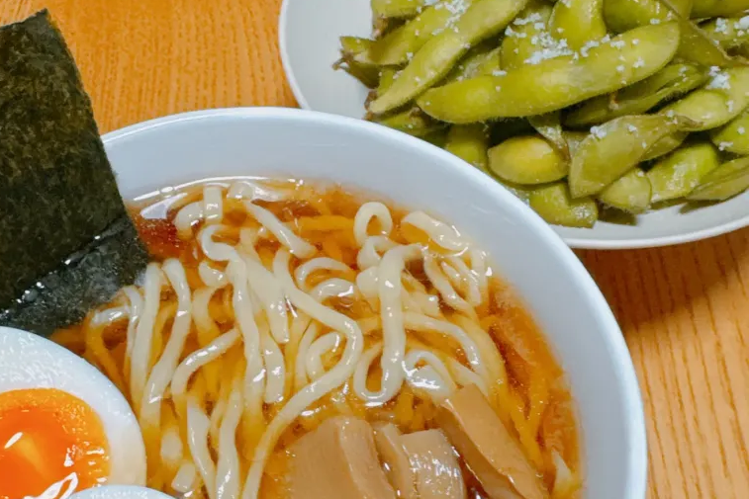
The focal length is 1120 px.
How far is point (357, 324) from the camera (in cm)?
24.7
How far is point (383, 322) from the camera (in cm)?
24.5
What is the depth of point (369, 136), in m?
0.233
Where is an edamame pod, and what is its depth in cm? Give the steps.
Location: (555, 79)
Endpoints: (426, 113), (678, 45)
Apparent size = √((678 − 426)² + (113 − 45)²) = 261 px
Actual size ≈ 5.9 cm
Distance = focal length × actual size / apparent size = 1120 × 5.9 / 261 = 25.3 cm
